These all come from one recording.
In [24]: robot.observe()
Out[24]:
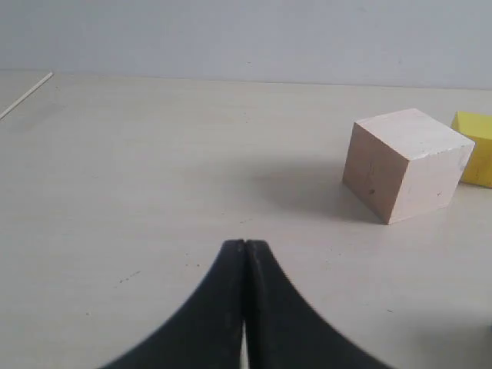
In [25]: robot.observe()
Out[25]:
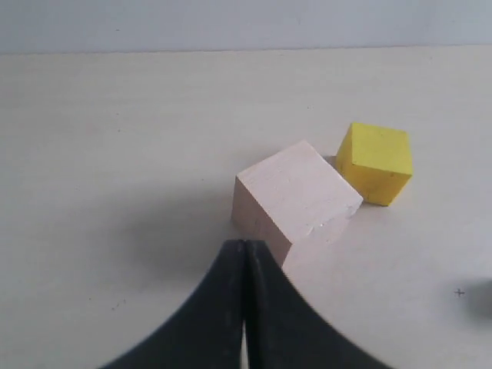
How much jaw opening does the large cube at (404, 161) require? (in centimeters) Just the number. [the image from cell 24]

11.7

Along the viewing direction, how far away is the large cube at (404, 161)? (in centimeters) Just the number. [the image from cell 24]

34.0

